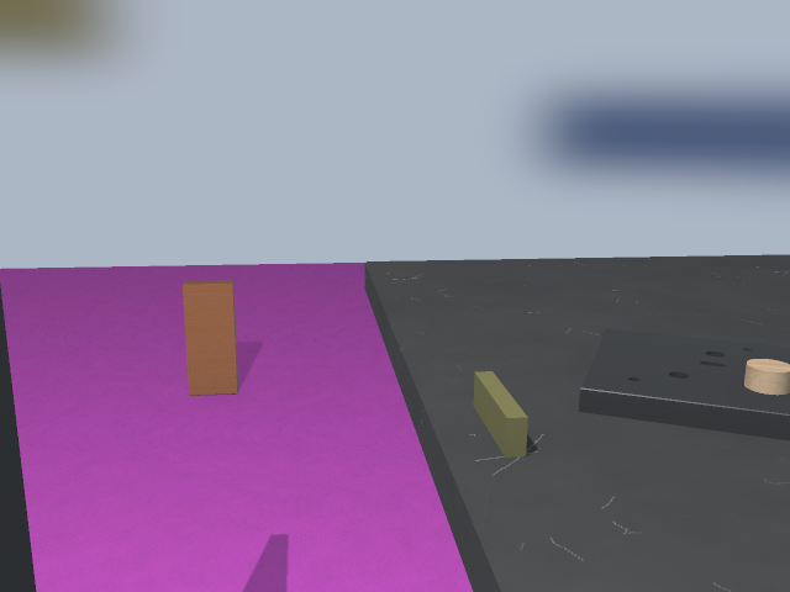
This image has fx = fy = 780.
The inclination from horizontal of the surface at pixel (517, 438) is 90°.
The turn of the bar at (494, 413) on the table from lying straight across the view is 82°.
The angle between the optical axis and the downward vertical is 76°.
